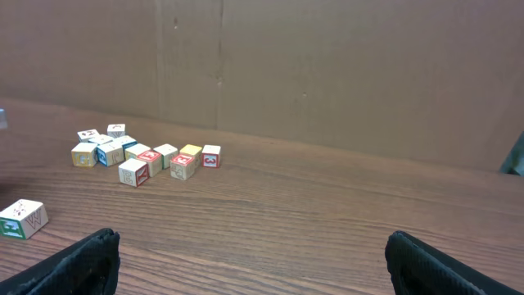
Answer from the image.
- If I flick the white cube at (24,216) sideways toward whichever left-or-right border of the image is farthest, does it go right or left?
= right
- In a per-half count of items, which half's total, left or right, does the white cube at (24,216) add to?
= left
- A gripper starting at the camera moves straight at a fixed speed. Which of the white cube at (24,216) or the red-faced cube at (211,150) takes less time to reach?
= the white cube
